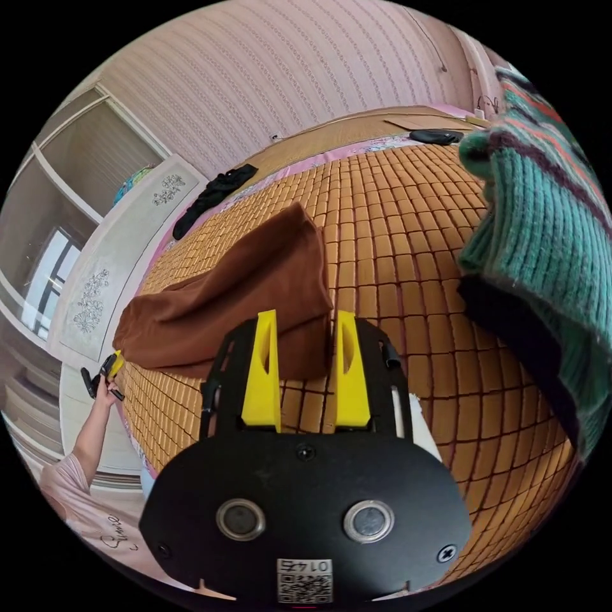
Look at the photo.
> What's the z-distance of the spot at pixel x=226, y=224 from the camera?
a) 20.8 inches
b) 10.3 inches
a)
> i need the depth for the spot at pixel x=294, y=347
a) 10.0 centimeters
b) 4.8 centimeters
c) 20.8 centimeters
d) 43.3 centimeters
c)
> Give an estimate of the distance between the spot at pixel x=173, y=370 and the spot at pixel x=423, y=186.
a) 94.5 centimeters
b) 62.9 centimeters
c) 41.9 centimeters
b)
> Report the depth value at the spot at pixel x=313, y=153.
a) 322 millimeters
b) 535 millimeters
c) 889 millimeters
b)
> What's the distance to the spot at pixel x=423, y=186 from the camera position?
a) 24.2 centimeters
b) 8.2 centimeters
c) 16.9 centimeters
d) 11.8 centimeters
a)
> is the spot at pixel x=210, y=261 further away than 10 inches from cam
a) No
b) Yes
b)
